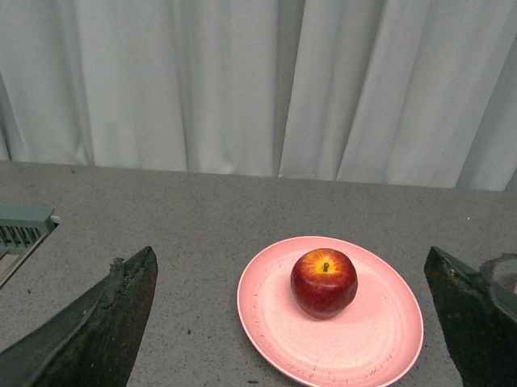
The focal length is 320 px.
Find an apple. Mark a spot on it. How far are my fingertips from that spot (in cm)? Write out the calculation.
Where the fingertips would meet: pixel (290, 256), depth ≈ 10.2 cm
Apple: pixel (325, 281), depth ≈ 36.6 cm
Ahead = object depth - fingertip depth = 36.6 - 10.2 = 26.4 cm
Right of the fingertips ≈ 6.6 cm
Down from the fingertips ≈ 7.6 cm
Distance = √(ahead² + right² + down²) = √(26.4² + 6.6² + 7.6²) = 28.3 cm
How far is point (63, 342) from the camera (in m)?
0.062
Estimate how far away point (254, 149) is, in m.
0.668
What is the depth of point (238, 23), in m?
0.538
